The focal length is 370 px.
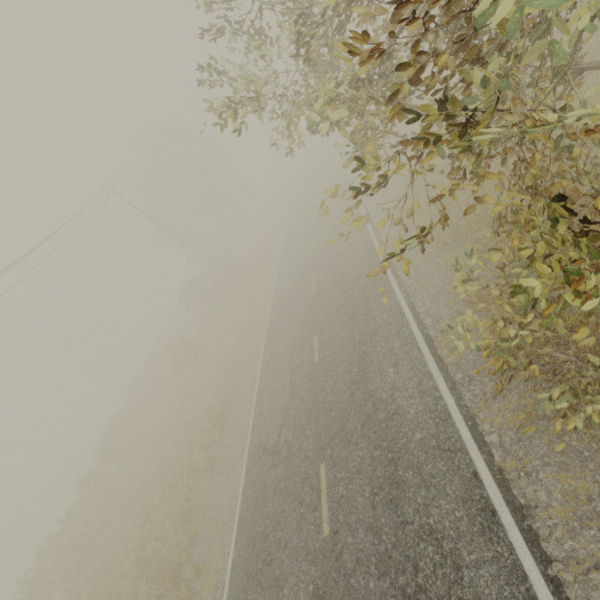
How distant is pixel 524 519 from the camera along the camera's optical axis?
16.9 ft

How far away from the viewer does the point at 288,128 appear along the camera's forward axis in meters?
6.67

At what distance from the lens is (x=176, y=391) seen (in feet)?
82.1

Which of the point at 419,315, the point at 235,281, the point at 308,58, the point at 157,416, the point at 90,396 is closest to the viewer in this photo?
the point at 308,58

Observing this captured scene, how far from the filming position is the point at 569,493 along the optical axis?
4.99 m

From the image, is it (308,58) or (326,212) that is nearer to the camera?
(326,212)

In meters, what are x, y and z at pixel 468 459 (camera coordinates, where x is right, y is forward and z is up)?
(3.08, 6.33, -2.91)

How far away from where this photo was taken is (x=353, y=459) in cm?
836

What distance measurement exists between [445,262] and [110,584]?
1702 centimetres

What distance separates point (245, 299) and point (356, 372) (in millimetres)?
16303

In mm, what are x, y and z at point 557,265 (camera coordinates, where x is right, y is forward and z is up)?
(1644, 2239, 221)

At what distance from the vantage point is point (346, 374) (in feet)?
35.4

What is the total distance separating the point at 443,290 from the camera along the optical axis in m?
10.3

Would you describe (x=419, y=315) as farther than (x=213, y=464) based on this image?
No

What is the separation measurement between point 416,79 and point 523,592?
6270 millimetres

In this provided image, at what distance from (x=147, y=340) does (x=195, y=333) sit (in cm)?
3247

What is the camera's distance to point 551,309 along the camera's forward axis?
2.74 metres

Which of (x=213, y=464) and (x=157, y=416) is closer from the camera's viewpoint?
(x=213, y=464)

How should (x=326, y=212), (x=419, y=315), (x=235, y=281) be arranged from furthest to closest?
(x=235, y=281) > (x=419, y=315) > (x=326, y=212)

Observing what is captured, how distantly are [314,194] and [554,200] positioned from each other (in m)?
30.4
